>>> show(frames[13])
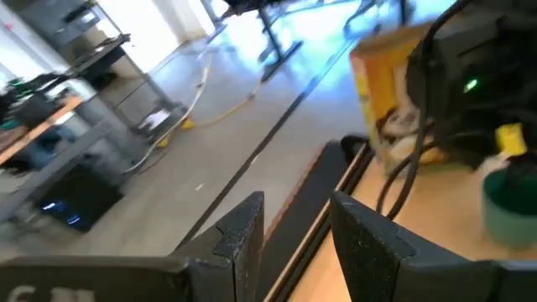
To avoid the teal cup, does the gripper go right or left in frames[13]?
left

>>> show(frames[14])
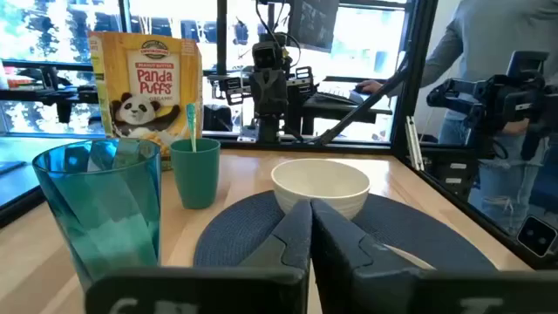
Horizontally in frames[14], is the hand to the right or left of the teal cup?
right

